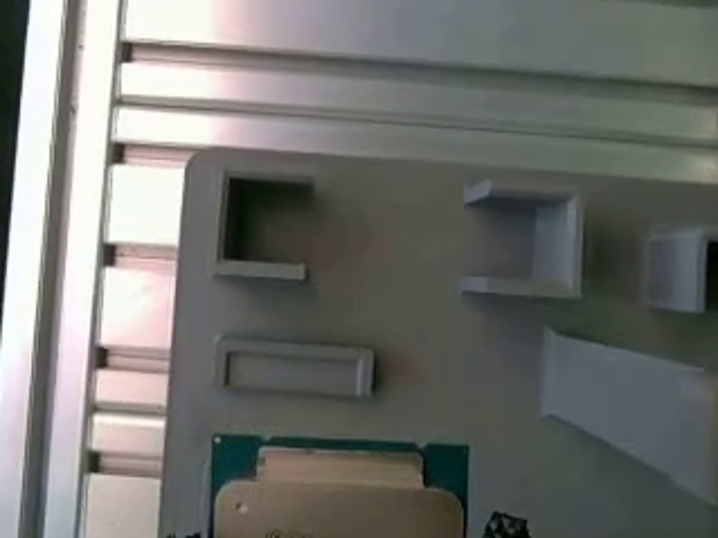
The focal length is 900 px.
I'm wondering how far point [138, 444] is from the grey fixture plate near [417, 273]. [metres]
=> 0.125 meters
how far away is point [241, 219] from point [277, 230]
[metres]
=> 0.014 meters
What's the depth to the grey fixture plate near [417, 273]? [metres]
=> 0.343 meters
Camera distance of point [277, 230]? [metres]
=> 0.339 meters
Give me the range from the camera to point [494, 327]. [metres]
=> 0.346 meters
